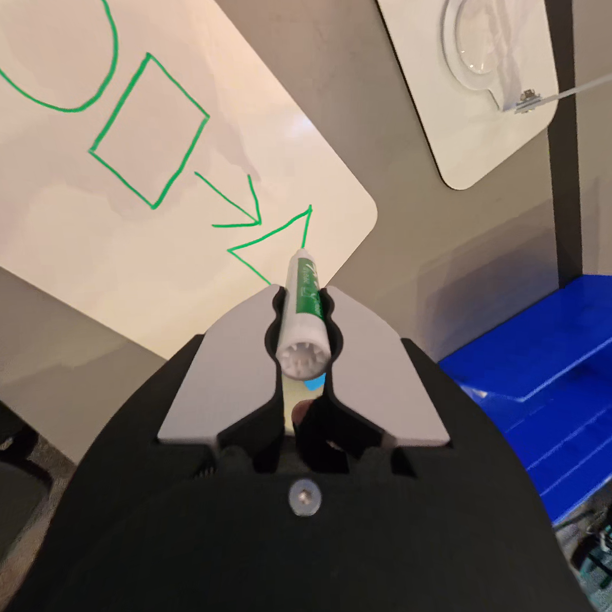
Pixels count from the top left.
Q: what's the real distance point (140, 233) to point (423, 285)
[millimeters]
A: About 273 millimeters.
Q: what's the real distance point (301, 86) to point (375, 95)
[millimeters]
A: About 68 millimeters.
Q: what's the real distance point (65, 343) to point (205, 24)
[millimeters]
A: About 247 millimeters.
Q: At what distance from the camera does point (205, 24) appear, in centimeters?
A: Close to 18.7 centimeters.
